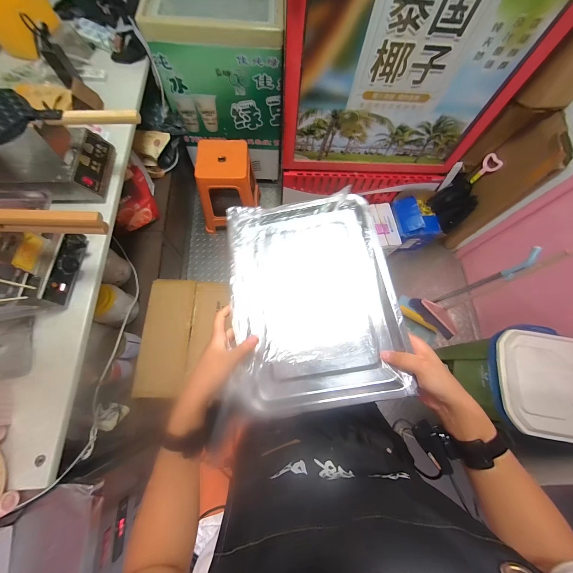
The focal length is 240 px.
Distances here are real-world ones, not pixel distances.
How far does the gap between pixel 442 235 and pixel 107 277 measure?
6.363 ft

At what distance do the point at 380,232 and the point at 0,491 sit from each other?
67.42 inches

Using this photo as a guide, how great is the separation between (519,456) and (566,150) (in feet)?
4.00

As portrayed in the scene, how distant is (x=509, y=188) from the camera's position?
1.26 meters

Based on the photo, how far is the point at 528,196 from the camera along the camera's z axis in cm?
120.9

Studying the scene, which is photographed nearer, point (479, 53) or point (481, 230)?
point (479, 53)

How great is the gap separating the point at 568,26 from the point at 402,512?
1463mm

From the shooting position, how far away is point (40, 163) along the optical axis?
77.3 centimetres

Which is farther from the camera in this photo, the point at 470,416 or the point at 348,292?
the point at 348,292

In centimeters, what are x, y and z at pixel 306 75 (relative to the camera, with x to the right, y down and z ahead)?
(7.6, -80.3, 92.8)

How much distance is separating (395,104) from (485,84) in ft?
1.11

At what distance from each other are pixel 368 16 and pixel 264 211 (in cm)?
84.4

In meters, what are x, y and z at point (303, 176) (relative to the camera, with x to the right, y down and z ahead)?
(0.099, -0.622, 1.380)

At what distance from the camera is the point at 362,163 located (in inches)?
51.71

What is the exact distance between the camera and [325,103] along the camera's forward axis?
3.381 ft

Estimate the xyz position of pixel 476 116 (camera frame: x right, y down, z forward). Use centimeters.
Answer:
(83.5, -75.0, 107.1)

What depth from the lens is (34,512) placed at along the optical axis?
1.814 ft

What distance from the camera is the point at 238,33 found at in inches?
39.50

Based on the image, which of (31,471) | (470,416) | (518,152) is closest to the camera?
(470,416)

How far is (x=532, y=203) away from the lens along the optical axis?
1.22 m

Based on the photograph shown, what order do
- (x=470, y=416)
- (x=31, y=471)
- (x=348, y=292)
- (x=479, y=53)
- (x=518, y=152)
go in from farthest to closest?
(x=518, y=152), (x=479, y=53), (x=31, y=471), (x=348, y=292), (x=470, y=416)

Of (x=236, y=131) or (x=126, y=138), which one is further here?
(x=236, y=131)

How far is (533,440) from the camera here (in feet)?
2.80
